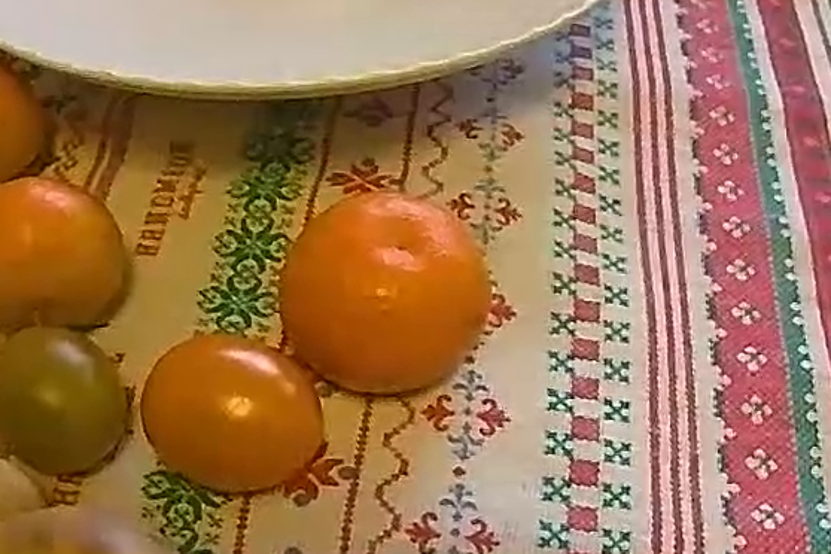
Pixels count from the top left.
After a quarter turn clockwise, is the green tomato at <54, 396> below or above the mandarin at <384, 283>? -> above
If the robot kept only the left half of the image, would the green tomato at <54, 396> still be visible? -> yes
